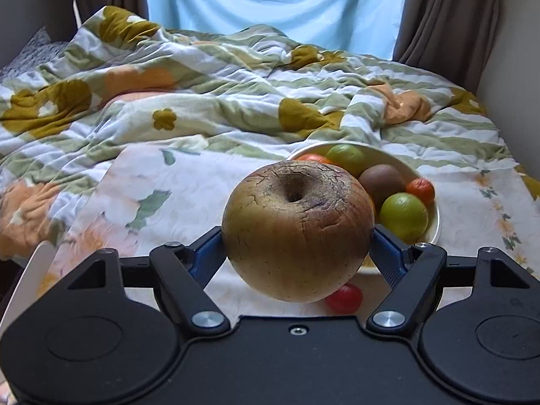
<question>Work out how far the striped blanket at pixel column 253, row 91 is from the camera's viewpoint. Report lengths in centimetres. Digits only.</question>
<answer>83.1</answer>
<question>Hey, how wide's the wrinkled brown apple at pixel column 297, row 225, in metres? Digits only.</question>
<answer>0.061</answer>
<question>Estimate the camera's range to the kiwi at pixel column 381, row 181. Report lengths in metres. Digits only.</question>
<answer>0.339</answer>
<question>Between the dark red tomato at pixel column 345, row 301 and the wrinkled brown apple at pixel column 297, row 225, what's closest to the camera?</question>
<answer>wrinkled brown apple</answer>
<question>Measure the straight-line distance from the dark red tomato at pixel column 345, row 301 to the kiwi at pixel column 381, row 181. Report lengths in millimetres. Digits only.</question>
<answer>146</answer>
